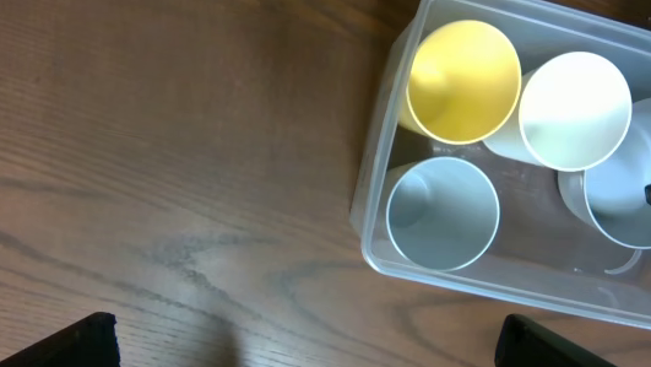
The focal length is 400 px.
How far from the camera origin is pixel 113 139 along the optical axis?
1.023 feet

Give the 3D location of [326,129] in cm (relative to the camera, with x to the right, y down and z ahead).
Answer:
(0.0, -4.5, 33.7)

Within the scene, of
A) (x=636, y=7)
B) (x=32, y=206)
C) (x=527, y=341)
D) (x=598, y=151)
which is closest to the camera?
(x=527, y=341)

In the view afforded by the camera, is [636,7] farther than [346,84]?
Yes

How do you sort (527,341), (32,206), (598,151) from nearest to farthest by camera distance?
(527,341) < (598,151) < (32,206)

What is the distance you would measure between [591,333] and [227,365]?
1.130 feet

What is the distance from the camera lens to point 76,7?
11.82 inches

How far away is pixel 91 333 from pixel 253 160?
252 mm

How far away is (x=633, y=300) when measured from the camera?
0.378m

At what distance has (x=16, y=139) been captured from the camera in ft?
0.986

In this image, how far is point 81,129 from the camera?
308 mm

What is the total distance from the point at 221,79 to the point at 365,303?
0.229 metres

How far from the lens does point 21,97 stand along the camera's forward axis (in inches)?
11.77

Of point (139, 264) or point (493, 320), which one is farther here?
point (493, 320)

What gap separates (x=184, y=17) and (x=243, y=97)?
0.253 feet

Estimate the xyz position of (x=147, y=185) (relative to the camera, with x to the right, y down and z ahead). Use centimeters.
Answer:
(-14.6, 0.2, 31.9)

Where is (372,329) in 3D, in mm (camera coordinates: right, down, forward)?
(41, 131, 358)

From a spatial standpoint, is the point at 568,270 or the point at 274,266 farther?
the point at 568,270

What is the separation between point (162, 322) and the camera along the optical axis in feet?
1.080

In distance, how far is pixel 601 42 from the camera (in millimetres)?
272

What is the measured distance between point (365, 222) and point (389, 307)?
14.1 cm

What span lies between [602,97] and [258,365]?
0.335 meters

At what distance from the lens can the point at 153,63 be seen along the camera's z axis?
31.2 centimetres
